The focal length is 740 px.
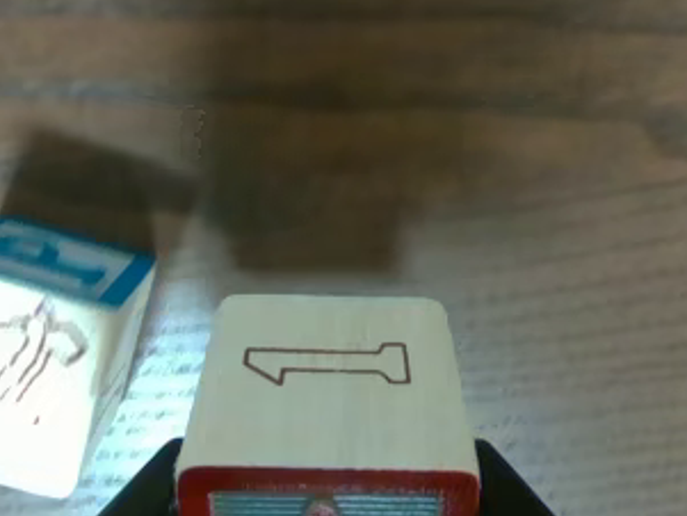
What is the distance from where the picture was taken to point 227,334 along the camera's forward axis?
9.3 centimetres

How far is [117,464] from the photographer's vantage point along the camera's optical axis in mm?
140

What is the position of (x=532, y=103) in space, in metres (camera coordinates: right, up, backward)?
(0.032, 0.026, -0.126)

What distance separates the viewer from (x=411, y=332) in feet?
0.304

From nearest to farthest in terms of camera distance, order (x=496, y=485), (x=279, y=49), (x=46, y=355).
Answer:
(x=496, y=485), (x=46, y=355), (x=279, y=49)

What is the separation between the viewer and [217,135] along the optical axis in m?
0.126

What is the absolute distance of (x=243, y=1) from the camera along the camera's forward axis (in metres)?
0.121

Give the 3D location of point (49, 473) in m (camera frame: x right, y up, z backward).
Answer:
(-0.043, -0.031, -0.107)

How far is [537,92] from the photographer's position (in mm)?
126

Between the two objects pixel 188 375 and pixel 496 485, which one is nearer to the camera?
pixel 496 485

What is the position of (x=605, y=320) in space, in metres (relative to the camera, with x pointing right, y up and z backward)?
(0.047, -0.011, -0.136)

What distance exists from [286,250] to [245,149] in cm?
1.9

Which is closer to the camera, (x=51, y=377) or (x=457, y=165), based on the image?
(x=51, y=377)

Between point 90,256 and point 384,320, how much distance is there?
0.053 metres

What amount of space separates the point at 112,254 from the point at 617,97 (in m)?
0.090

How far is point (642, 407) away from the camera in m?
0.141

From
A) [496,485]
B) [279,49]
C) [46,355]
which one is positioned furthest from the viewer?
[279,49]

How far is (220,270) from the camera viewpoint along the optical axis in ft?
0.431

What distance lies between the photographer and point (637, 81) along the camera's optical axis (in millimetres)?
126

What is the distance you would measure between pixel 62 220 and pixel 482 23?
0.261 feet

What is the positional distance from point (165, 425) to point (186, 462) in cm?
6.7
